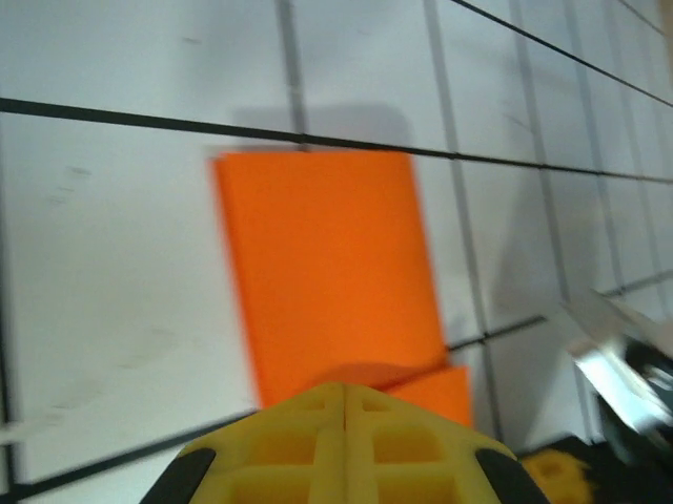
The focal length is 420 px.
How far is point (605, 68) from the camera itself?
0.391 metres

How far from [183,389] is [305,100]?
0.390 feet

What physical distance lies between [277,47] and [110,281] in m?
0.110

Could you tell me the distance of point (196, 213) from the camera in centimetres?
13.7

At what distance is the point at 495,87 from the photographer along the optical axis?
0.264m

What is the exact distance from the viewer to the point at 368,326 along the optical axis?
0.553 ft

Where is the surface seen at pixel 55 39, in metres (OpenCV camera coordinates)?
(-0.081, -0.062, 0.119)

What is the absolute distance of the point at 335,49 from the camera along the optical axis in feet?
0.607

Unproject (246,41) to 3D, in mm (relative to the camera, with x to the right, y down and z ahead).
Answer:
(-34, -81, 158)

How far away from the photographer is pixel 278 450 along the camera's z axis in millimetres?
73

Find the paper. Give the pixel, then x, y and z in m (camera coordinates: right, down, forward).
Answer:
[327, 264], at (-0.003, 0.004, 0.161)

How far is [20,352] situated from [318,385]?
0.302ft

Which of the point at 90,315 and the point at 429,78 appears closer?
the point at 90,315

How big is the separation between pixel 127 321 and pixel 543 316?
23.8 cm

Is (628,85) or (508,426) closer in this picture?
(508,426)

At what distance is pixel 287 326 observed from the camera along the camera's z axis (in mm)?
148

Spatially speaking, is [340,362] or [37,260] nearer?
[37,260]

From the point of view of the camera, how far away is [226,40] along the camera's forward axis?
15.3cm
